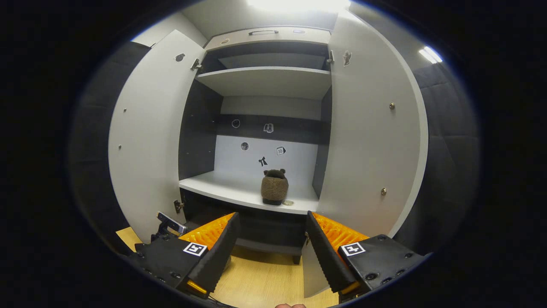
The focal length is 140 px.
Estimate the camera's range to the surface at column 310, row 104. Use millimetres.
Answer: Approx. 574 mm.
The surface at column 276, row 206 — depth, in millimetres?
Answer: Approx. 356 mm.
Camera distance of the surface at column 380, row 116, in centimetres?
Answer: Approx. 11.5 cm.
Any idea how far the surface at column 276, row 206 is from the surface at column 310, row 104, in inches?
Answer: Approx. 20.1 in.
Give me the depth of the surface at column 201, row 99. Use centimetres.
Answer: Approx. 46.0 cm.
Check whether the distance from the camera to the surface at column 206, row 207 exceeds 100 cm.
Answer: Nope.
